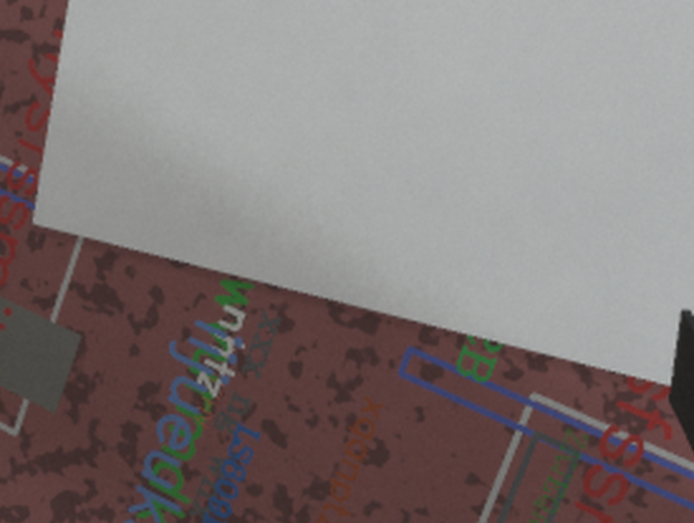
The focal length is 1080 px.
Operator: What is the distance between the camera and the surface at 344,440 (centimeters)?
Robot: 26.8 centimeters
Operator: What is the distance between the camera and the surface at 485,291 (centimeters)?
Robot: 25.2 centimeters
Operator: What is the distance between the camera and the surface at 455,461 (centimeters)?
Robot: 26.1 centimeters
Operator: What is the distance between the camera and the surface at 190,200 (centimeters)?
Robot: 26.9 centimeters
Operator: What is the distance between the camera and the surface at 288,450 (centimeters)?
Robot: 27.2 centimeters
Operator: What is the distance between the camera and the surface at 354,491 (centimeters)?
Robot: 26.9 centimeters
